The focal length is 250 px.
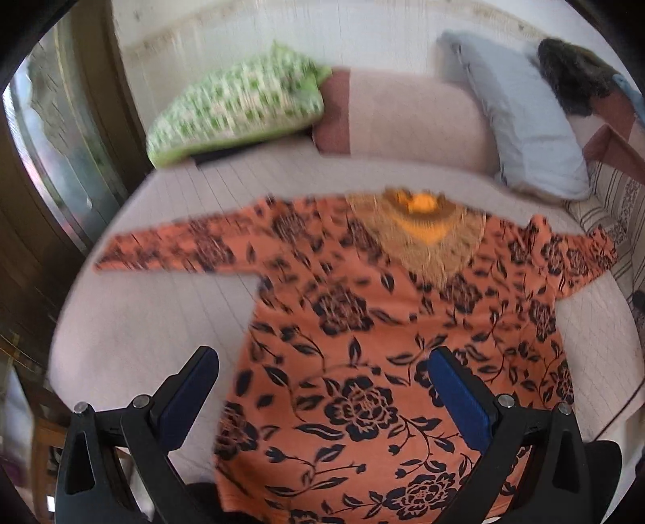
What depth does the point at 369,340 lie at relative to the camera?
11.01 inches

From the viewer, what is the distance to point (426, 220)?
40.6 centimetres

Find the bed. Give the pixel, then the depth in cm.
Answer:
[161,322], 30.5 cm

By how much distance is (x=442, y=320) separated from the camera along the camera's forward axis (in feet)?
0.962

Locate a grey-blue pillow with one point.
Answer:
[520, 117]

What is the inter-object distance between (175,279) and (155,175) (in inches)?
18.91

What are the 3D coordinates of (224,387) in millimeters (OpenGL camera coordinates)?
(-112, -128, -251)

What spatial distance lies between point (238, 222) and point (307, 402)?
1.040ft

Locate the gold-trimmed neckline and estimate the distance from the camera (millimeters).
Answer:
(419, 225), 399 millimeters

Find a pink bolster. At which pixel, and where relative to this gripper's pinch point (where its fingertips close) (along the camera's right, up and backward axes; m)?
(407, 120), offset (0.232, 0.452, -0.410)

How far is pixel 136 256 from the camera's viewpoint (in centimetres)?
39.0

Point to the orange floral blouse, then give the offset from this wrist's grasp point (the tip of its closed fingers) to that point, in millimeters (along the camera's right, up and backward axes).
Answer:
(363,322), offset (51, -22, -166)

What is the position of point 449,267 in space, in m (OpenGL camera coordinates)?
(0.198, 0.013, -0.347)

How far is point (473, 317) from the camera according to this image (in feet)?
0.958

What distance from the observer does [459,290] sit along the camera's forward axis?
0.322 metres

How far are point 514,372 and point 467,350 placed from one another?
0.083 meters

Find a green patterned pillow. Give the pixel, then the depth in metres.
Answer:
(238, 105), 0.451 metres

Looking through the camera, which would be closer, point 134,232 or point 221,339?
point 221,339

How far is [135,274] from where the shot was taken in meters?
0.366

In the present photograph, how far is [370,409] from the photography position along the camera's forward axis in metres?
0.232

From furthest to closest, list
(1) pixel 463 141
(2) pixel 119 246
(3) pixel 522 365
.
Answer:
(1) pixel 463 141, (2) pixel 119 246, (3) pixel 522 365

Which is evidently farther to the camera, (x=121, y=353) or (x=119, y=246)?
(x=119, y=246)

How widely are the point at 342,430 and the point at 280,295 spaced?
0.185 metres
